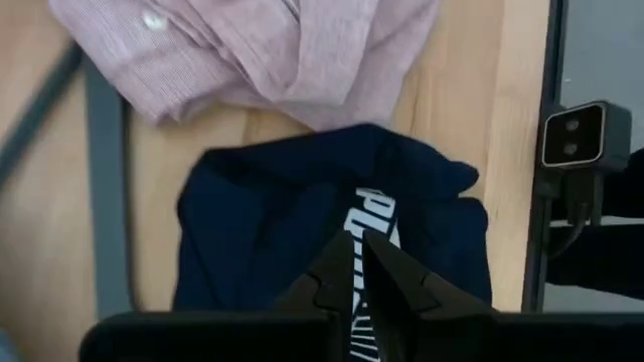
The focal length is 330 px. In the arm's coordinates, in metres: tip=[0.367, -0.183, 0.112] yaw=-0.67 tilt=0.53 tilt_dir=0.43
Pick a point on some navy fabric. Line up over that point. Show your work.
Navy fabric: pixel (263, 207)
Going straight down, the gripper lands at: (307, 234)
Error right in the picture ≈ -0.024 m
Error up in the picture ≈ 0.016 m
Picture right, in the arm's axes = (cos(yaw), sin(yaw)) = (cos(-0.67), sin(-0.67)) = (0.784, -0.621)
Picture up, in the arm's axes = (-sin(yaw), cos(yaw)) = (0.621, 0.784)
Move = error right × picture right + error up × picture up = -0.024 × (0.784, -0.621) + 0.016 × (0.621, 0.784) = (-0.009, 0.027) m
New position = tip + move = (0.367, -0.183) + (-0.009, 0.027) = (0.358, -0.156) m
Distance to move = √((-0.009)² + 0.027²) = 0.028 m
Already lined up (within 0.02 m)? 0.028 ≥ 0.02, so no
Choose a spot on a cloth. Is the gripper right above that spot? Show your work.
Cloth: pixel (307, 58)
Going straight down, the gripper lands at: (307, 234)
Error right in the picture ≈ -0.004 m
Error up in the picture ≈ 0.094 m
Picture right, in the arm's axes = (cos(yaw), sin(yaw)) = (cos(-0.67), sin(-0.67)) = (0.784, -0.621)
Picture up, in the arm's axes = (-sin(yaw), cos(yaw)) = (0.621, 0.784)
Move = error right × picture right + error up × picture up = -0.004 × (0.784, -0.621) + 0.094 × (0.621, 0.784) = (0.055, 0.076) m
New position = tip + move = (0.367, -0.183) + (0.055, 0.076) = (0.422, -0.107) m
Distance to move = √(0.055² + 0.076²) = 0.094 m
Lined up (within 0.02 m)? 0.094 ≥ 0.02, so no
